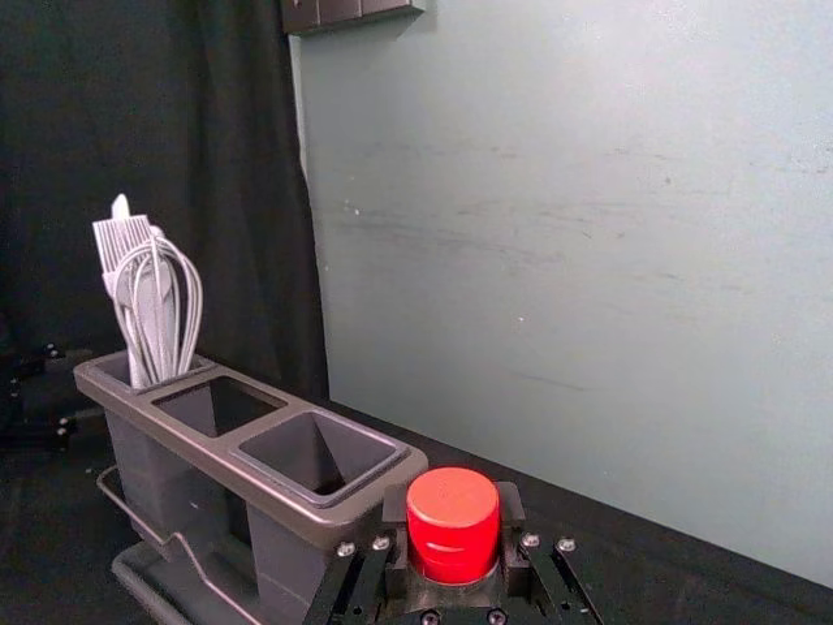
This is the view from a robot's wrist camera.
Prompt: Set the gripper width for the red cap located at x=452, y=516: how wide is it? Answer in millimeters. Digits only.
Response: 26

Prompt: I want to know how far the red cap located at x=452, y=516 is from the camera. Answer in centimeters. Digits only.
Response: 13.7

